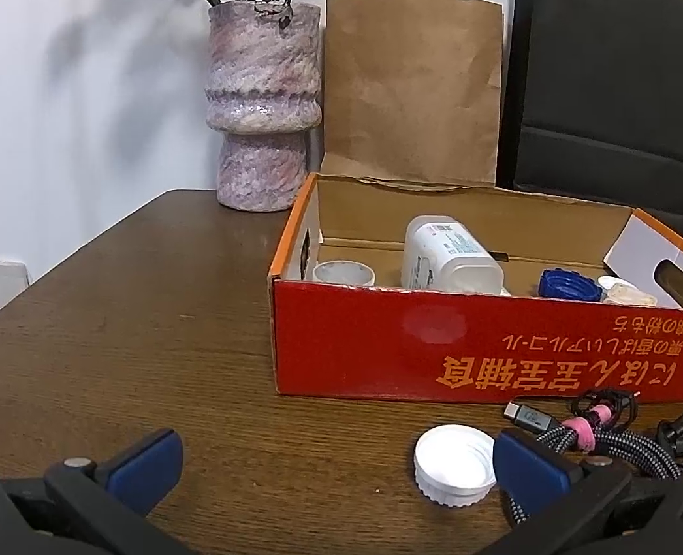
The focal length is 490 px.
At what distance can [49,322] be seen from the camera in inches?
12.42

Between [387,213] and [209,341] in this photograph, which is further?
[387,213]

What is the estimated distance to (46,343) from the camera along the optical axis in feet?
0.952

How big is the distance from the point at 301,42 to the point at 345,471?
0.434m

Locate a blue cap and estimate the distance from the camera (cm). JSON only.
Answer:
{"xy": [570, 286], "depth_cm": 36.1}

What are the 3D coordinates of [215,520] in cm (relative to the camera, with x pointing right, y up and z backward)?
(-5.3, -10.1, -18.1)

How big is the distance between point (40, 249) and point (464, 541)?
0.840 metres

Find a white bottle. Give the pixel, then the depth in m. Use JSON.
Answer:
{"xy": [446, 262], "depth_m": 0.283}

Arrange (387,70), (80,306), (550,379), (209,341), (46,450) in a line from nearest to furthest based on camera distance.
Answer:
(46,450)
(550,379)
(209,341)
(80,306)
(387,70)

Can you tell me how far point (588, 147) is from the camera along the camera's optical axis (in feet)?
1.526

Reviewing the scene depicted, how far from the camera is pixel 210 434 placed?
229 mm

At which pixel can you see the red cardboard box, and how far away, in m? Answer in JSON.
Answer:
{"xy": [505, 350], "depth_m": 0.240}

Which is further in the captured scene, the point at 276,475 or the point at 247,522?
the point at 276,475

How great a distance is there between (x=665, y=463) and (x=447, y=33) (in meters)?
0.473

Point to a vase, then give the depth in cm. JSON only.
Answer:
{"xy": [264, 105], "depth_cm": 48.7}

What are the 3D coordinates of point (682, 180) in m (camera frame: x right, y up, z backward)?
(0.391, 0.119, -0.453)

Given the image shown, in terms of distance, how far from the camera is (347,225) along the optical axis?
451 millimetres

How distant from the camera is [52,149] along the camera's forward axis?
670mm

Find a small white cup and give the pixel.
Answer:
(344, 271)

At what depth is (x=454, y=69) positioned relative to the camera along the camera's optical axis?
1.640ft

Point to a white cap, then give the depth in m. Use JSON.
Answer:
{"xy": [454, 464], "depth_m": 0.198}

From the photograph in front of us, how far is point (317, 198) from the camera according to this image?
436mm

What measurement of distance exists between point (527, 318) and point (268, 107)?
36.8 centimetres
